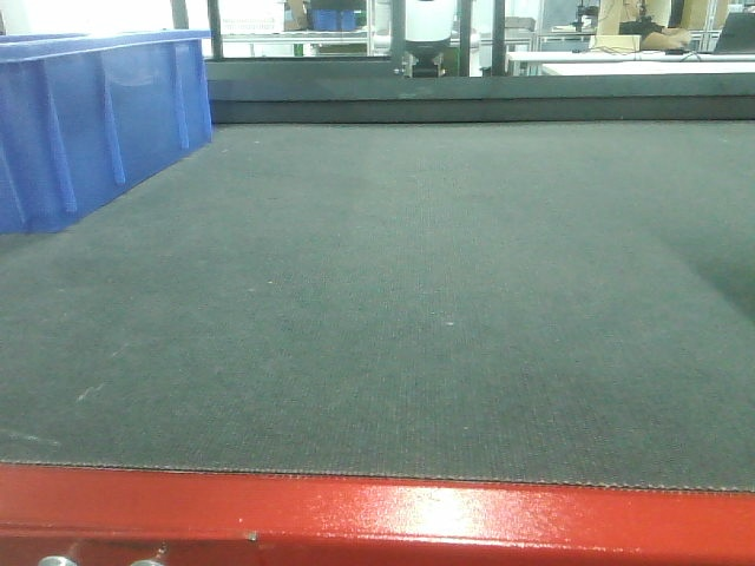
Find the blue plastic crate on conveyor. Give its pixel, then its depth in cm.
(86, 118), 60.1 cm
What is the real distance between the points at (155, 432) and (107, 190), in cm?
44.0
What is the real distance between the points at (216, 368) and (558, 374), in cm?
20.2
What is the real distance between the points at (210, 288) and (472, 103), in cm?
73.7
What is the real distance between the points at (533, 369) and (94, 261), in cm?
38.6
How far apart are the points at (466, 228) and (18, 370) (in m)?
0.399
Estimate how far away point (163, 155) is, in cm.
77.8
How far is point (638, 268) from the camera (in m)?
0.476
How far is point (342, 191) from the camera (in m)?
0.715
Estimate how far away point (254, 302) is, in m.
0.433
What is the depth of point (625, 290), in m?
0.435
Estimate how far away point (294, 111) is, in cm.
108.3
